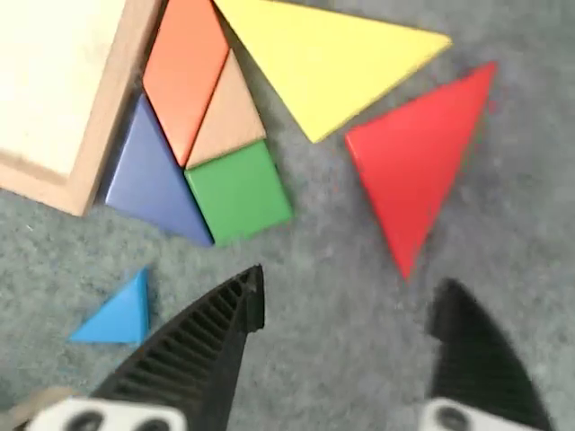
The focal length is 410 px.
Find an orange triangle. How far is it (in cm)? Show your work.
Position in the image: (232, 125)
Opposite edges: (207, 108), (263, 129)
Size in the image = √((263 - 207)² + (129 - 108)²) = 60 px
True size ≈ 2.4 cm
Distance from the camera = focal length · true size / size in the image = 410 · 2.4 / 60 = 16.4 cm
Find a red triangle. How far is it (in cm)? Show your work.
Position in the image: (406, 152)
Opposite edges: (358, 126), (455, 172)
Size in the image = √((455 - 358)² + (172 - 126)²) = 107 px
True size ≈ 4.9 cm
Distance from the camera = focal length · true size / size in the image = 410 · 4.9 / 107 = 18.8 cm
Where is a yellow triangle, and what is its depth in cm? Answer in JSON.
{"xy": [330, 63], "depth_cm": 16.7}
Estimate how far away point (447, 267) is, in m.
0.195
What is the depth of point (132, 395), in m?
0.079
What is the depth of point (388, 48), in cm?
16.7
